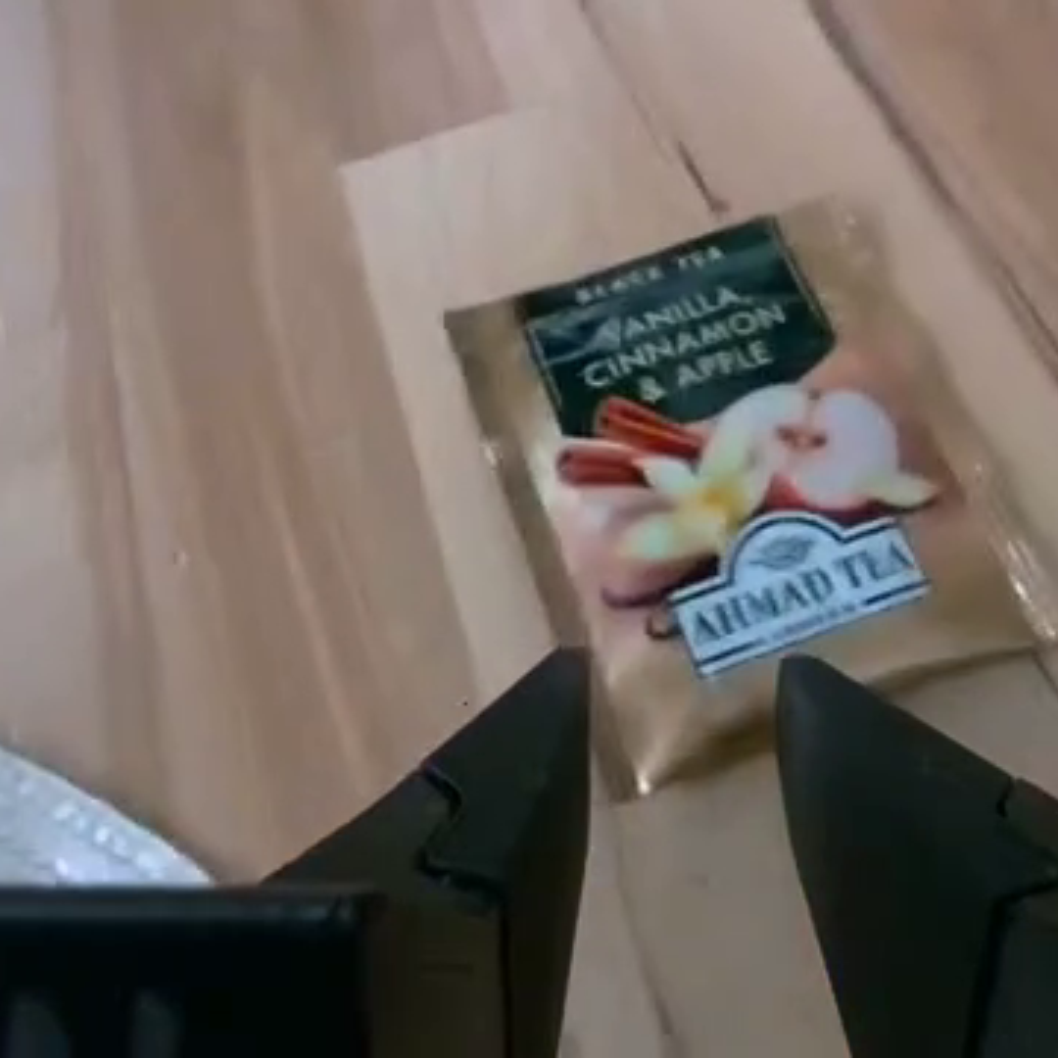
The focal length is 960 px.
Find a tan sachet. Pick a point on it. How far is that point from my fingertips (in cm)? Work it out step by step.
Where the fingertips would meet: pixel (703, 703), depth ≈ 11.0 cm
Tan sachet: pixel (742, 459), depth ≈ 13.6 cm
Forward = object depth - fingertip depth = 13.6 - 11.0 = 2.6 cm
Right of the fingertips ≈ 0.8 cm
Down from the fingertips ≈ -3.0 cm
Total distance = √(forward² + right² + down²) = √(2.6² + 0.8² + (-3.0)²) = 4.0 cm
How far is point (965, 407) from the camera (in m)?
0.138
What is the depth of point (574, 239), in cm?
15.6
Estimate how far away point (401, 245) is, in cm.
16.0
